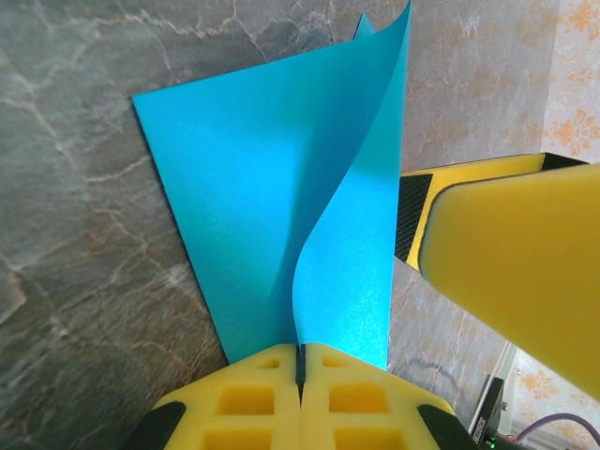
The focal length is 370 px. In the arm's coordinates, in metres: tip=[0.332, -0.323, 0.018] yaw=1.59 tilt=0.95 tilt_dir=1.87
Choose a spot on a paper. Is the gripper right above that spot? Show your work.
Paper: pixel (276, 155)
Going straight down, the gripper lands at: (282, 354)
Error right in the picture ≈ -0.004 m
Error up in the picture ≈ 0.052 m
Picture right, in the arm's axes = (cos(yaw), sin(yaw)) = (cos(1.59), sin(1.59)) = (-0.019, 1.000)
Picture up, in the arm's axes = (-sin(yaw), cos(yaw)) = (-1.000, -0.019)
Move = error right × picture right + error up × picture up = -0.004 × (-0.019, 1.000) + 0.052 × (-1.000, -0.019) = (-0.052, -0.005) m
New position = tip + move = (0.332, -0.323) + (-0.052, -0.005) = (0.280, -0.328) m
Distance to move = √((-0.052)² + (-0.005)²) = 0.052 m
Lined up (within 0.02 m)? 0.052 ≥ 0.02, so no
